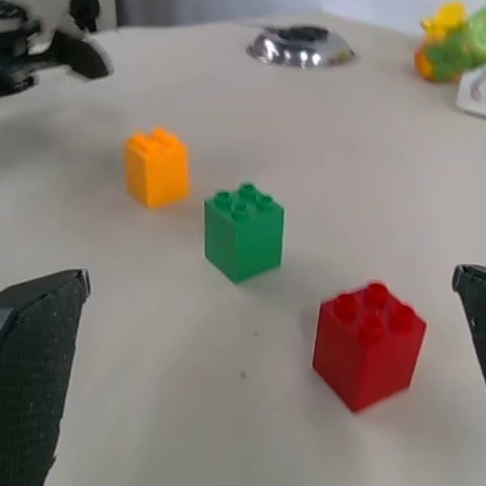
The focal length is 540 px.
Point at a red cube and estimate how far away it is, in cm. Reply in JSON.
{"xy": [371, 333], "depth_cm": 21.5}
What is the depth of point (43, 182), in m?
0.399
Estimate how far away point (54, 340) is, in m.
0.086
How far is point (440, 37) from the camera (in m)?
0.618
